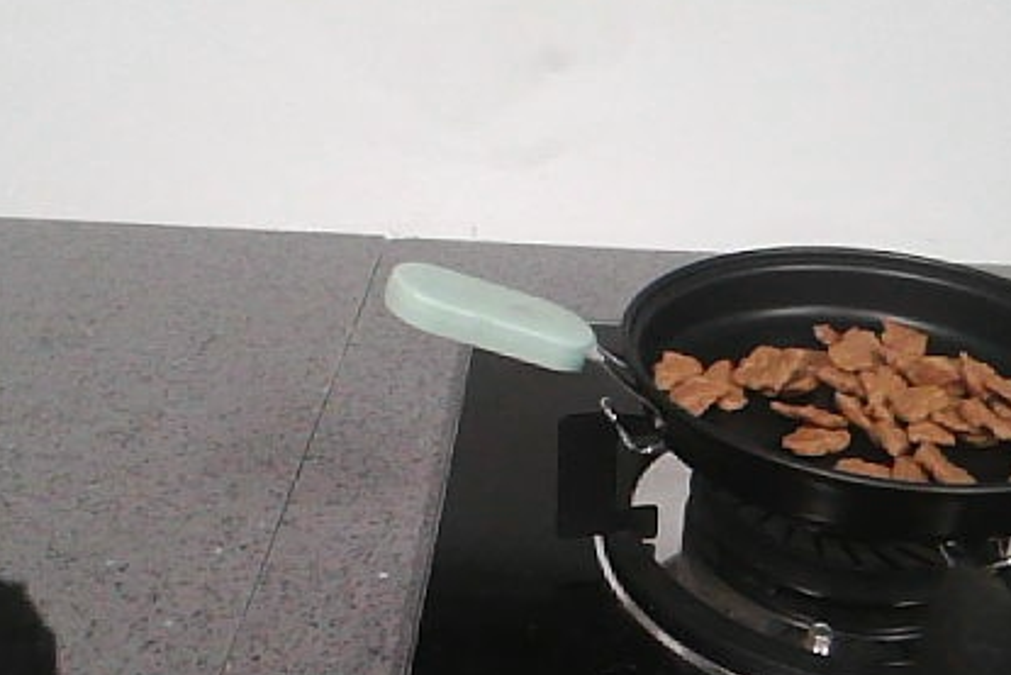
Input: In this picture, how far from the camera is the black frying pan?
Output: ~0.449 meters
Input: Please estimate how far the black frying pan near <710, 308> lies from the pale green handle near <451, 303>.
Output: ~0.138 meters
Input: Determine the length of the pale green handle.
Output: ~0.064 meters
